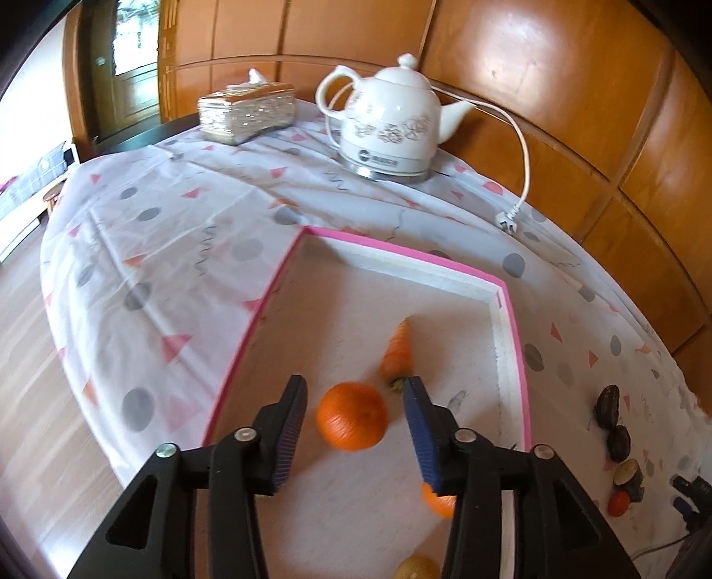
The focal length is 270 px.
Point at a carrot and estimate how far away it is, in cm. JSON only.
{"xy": [396, 364], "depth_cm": 16.8}
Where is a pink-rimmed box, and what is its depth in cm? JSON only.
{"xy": [349, 513], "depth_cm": 12.4}
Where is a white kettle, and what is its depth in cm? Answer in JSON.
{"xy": [394, 119], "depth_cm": 29.2}
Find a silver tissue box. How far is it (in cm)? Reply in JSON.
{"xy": [243, 111], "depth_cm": 35.7}
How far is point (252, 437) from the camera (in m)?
0.068
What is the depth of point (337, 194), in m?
0.300
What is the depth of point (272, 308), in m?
0.186
